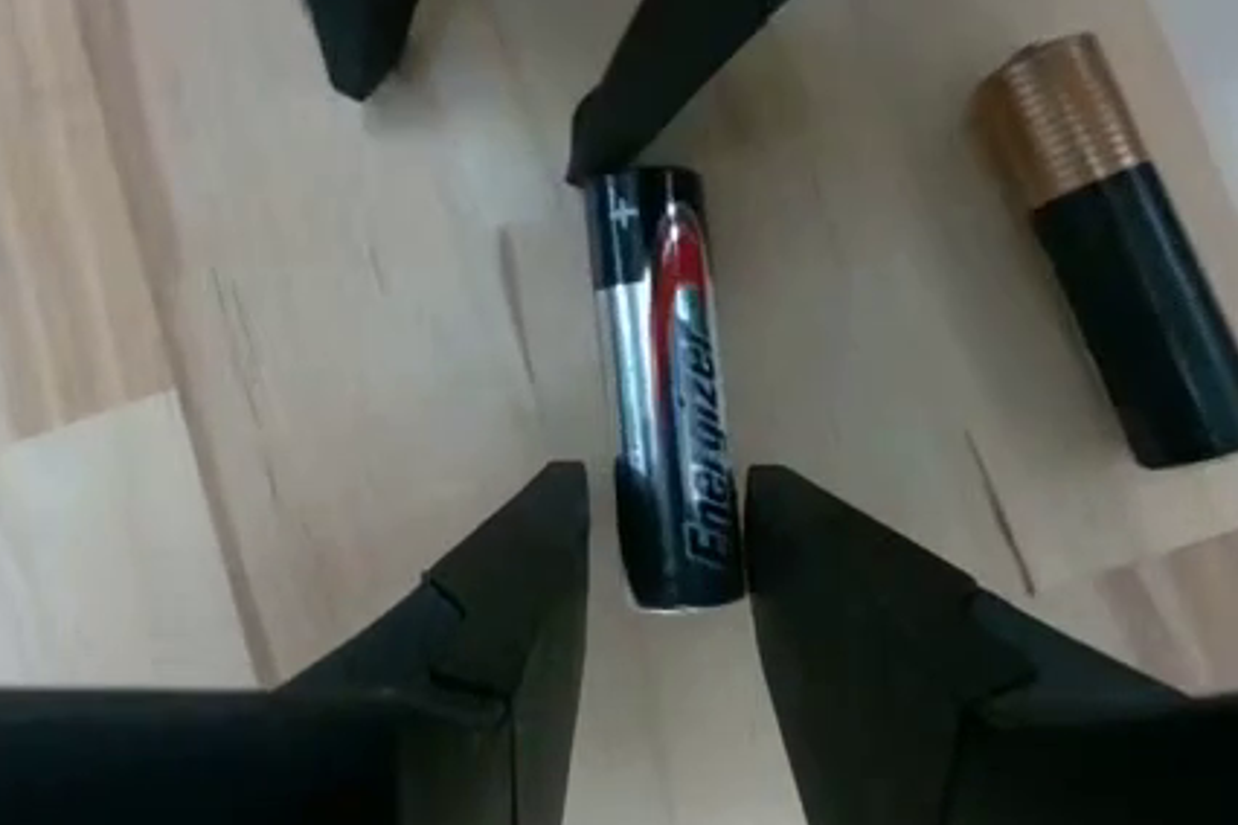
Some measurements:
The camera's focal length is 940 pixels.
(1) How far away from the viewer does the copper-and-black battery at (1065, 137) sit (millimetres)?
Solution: approximately 105 millimetres
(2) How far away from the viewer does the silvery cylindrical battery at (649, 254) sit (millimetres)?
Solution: approximately 104 millimetres
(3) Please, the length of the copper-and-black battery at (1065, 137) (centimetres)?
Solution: approximately 4.9 centimetres
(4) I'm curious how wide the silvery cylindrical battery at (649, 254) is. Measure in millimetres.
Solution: approximately 12 millimetres
